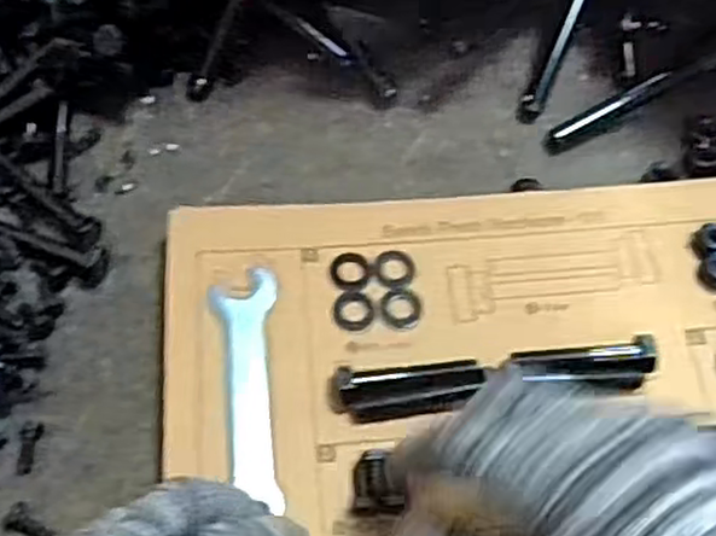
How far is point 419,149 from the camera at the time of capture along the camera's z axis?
459mm

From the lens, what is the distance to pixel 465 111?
0.47 metres

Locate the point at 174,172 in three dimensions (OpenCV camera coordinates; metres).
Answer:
(-0.094, -0.049, 0.445)

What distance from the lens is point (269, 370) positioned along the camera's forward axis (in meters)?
0.36

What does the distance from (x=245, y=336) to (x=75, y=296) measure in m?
0.09

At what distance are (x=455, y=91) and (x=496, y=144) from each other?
0.140ft

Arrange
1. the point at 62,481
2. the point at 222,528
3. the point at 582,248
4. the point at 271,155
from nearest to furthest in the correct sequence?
the point at 222,528
the point at 62,481
the point at 582,248
the point at 271,155

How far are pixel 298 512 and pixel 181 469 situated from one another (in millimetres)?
49

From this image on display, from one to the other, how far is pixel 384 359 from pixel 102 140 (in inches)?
7.58

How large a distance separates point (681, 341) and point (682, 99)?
0.15m

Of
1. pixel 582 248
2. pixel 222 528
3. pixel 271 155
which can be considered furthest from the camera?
pixel 271 155

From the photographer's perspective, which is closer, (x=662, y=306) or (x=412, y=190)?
(x=662, y=306)

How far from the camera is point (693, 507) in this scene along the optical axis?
0.25m

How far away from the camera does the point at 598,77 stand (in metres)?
0.48

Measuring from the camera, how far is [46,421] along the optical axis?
0.37 meters

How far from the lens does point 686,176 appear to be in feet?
1.45

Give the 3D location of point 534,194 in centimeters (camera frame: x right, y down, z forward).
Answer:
(8.5, -3.5, 42.1)

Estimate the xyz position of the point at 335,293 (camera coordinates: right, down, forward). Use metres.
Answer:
(-0.010, 0.012, 0.388)

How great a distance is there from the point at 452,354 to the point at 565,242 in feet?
0.27

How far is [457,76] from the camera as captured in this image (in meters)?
0.48

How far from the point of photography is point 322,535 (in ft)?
1.10

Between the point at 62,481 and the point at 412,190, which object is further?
the point at 412,190

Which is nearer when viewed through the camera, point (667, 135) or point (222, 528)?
point (222, 528)
